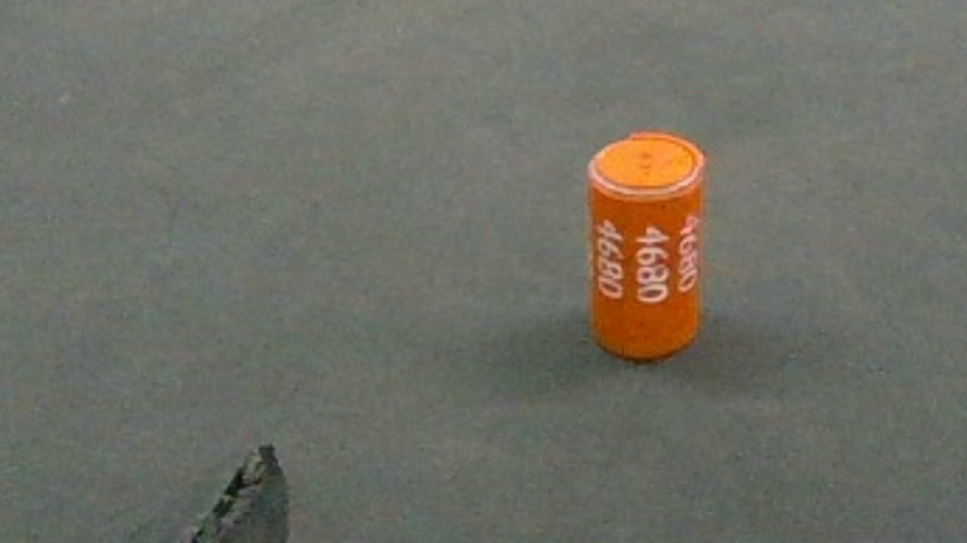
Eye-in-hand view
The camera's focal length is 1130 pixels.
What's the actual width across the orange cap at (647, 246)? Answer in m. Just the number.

0.043

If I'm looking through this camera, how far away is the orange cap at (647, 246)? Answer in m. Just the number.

0.430

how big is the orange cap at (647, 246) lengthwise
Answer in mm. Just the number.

92

